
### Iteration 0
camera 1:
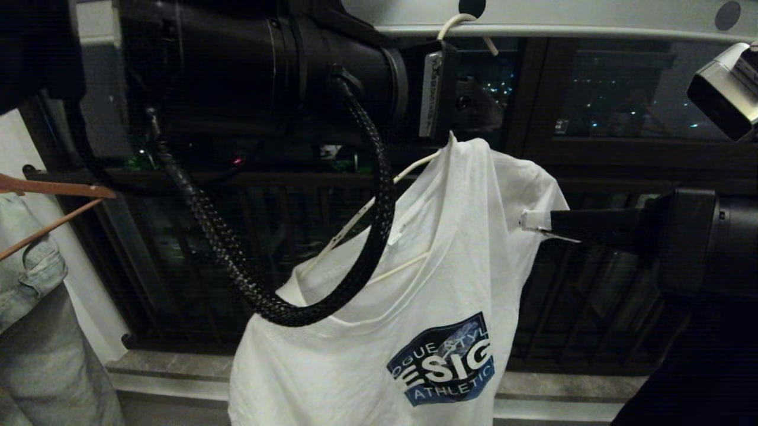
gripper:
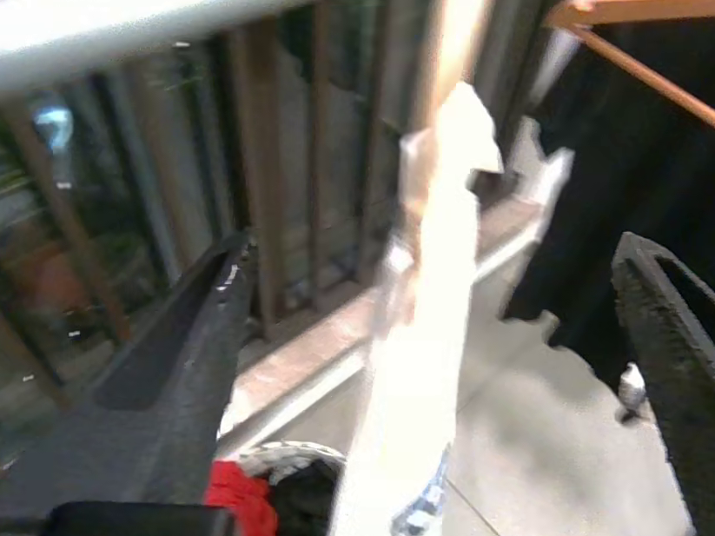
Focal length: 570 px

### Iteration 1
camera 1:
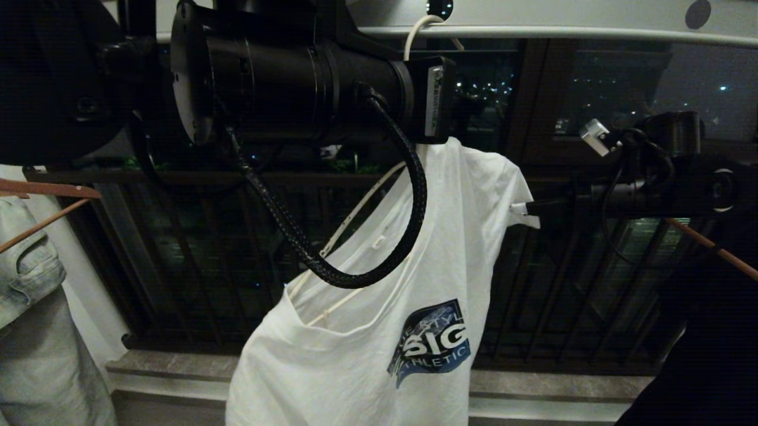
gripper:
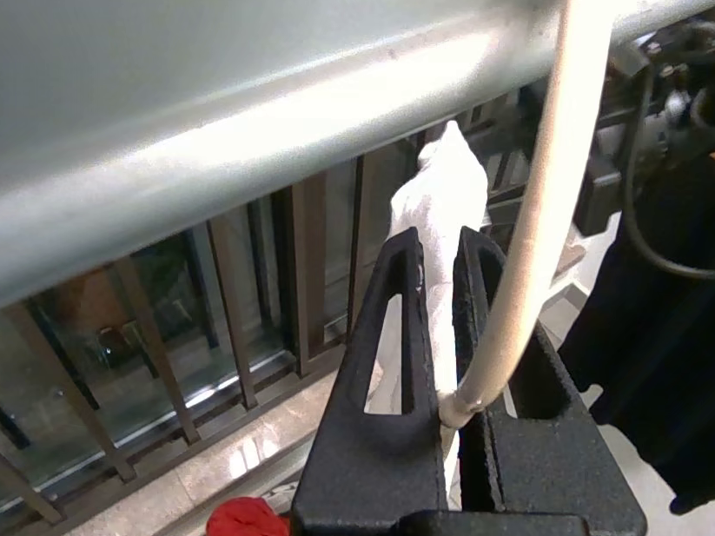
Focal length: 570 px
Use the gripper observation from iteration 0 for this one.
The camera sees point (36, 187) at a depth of 26 inches.
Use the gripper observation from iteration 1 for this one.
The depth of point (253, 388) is 44 inches.
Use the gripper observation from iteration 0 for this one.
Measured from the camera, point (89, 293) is 33 inches away.
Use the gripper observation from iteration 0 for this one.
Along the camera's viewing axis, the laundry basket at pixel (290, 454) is 42 inches out.
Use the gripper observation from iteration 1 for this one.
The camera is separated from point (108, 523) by 40 inches.
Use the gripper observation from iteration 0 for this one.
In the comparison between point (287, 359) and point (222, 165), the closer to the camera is point (222, 165).
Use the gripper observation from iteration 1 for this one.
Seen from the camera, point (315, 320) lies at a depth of 44 inches.
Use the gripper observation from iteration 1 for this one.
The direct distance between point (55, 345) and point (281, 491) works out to 19 inches.
